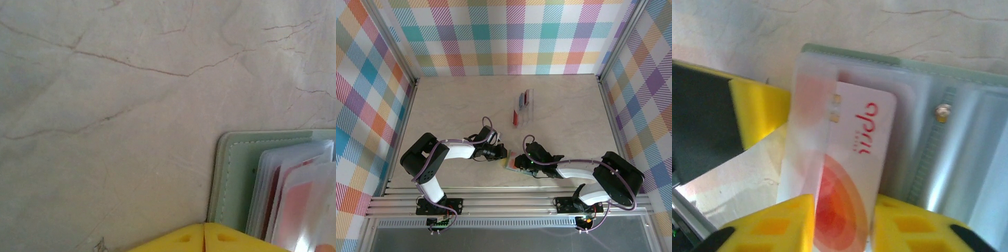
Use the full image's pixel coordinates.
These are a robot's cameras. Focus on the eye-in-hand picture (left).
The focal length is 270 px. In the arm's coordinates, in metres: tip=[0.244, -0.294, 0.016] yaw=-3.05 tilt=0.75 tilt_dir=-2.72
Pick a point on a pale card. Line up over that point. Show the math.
Pale card: at (333, 210)
Where the gripper would land: (200, 236)
Offset right in the picture ≈ 0.053 m
Offset up in the picture ≈ -0.001 m
Picture right, in the arm's axes = (cos(yaw), sin(yaw)) = (cos(-3.05), sin(-3.05)) = (-0.996, -0.091)
Picture up, in the arm's axes = (-sin(yaw), cos(yaw)) = (0.091, -0.996)
Move = offset right · picture right + offset up · picture up = 0.053 · (-0.996, -0.091) + (-0.001) · (0.091, -0.996) = (-0.053, -0.004) m
Target = tip + move = (0.244, -0.294) + (-0.053, -0.004) = (0.191, -0.298) m
Length of the move = √((-0.053)² + (-0.004)²) = 0.053 m
Lined up before the move (within 0.02 m)? 0.053 ≥ 0.02, so no
